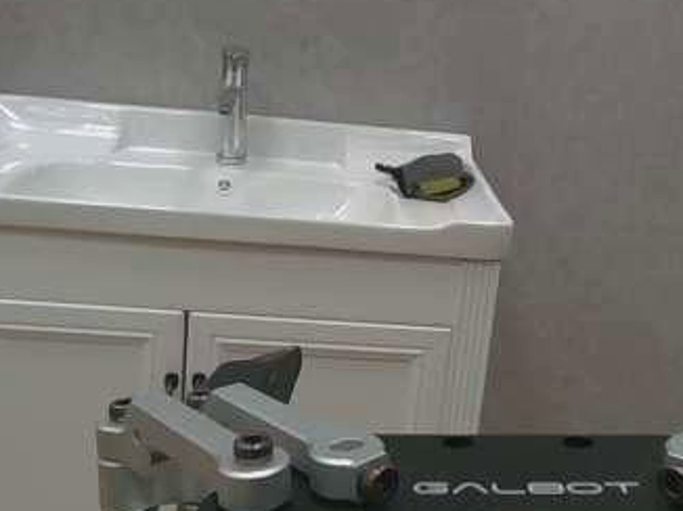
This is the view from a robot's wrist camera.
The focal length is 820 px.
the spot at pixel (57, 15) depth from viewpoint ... 1.32 metres
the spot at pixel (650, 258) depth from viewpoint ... 1.33 metres
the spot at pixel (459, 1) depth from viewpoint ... 1.24 metres
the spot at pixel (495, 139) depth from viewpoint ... 1.30 metres
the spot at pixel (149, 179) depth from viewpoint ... 1.25 metres
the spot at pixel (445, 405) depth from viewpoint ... 1.02 metres
